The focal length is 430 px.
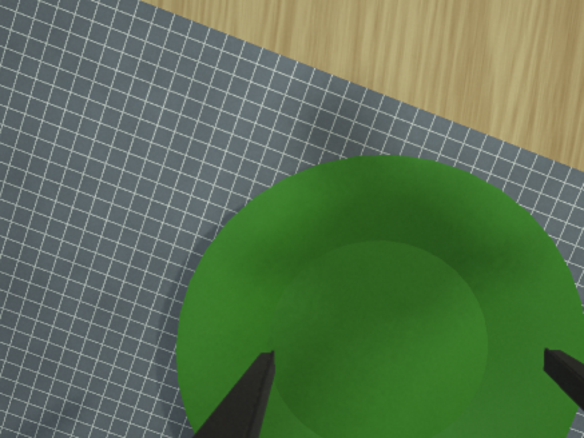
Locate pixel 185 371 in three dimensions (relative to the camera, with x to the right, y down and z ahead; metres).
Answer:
(-0.050, 0.073, 0.213)

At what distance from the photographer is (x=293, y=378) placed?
223 mm

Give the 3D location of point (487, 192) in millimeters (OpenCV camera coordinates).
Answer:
(89, -12, 188)

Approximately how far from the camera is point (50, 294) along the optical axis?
232mm

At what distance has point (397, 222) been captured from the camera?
202 millimetres

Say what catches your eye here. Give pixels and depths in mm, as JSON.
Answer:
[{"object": "plate", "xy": [386, 341], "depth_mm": 215}]

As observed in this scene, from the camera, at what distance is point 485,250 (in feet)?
0.649

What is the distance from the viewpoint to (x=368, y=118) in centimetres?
20.4

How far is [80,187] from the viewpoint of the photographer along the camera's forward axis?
0.222 metres

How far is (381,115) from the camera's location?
203mm

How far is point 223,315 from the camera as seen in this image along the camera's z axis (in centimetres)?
21.2
